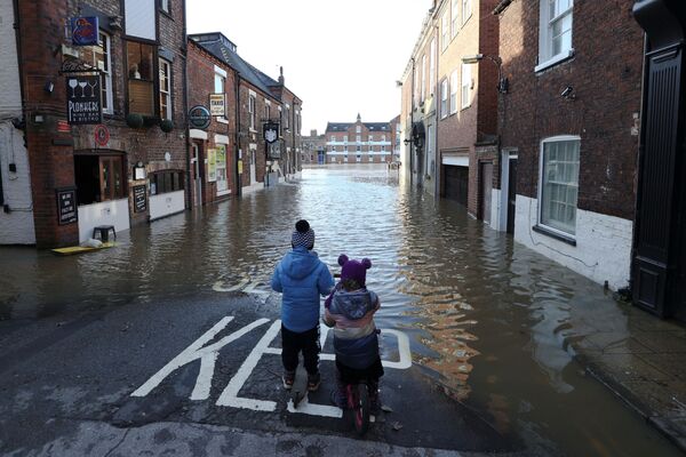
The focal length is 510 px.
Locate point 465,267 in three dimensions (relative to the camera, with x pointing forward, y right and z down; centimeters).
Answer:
(977, 234, 75)

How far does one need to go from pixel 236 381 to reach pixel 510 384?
2610 millimetres

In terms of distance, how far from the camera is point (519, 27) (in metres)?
12.0

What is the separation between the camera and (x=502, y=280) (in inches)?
345

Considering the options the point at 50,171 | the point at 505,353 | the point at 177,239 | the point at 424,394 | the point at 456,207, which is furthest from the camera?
the point at 456,207

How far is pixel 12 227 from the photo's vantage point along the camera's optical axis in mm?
11688

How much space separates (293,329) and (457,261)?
640 cm

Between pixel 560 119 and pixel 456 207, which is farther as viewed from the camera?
pixel 456 207

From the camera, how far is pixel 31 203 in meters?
11.5

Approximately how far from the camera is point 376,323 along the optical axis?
6.70 m

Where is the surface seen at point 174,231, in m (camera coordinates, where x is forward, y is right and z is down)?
(14.69, -4.82, 0.08)

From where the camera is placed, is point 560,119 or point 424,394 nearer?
point 424,394

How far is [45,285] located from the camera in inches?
338

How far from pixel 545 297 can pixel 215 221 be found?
39.1ft

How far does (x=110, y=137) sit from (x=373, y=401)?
12.0 m

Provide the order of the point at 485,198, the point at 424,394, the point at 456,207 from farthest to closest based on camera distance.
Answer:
1. the point at 456,207
2. the point at 485,198
3. the point at 424,394

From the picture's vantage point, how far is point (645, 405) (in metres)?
4.27

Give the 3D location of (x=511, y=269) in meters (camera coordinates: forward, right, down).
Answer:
(9.59, 3.15, 0.76)

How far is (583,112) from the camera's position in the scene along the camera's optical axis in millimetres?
8594

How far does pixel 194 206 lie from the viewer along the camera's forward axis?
2091 centimetres

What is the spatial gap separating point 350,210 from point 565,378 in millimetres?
15123

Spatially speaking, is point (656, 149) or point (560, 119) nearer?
point (656, 149)

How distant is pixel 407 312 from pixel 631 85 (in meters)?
4.48
